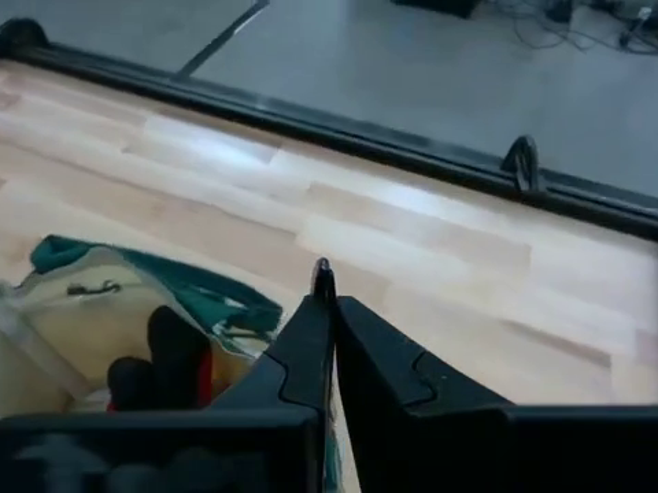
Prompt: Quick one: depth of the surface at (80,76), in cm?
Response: The depth is 57.0 cm.

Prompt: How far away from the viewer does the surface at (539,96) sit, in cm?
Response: It's 208.6 cm away.

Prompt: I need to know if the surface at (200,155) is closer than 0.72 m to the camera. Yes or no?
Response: yes

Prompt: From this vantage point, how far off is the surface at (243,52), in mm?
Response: Approximately 2240 mm.

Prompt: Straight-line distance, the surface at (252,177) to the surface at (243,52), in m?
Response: About 2.019 m, straight-line.

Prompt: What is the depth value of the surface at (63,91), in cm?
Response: Estimated at 55.5 cm.

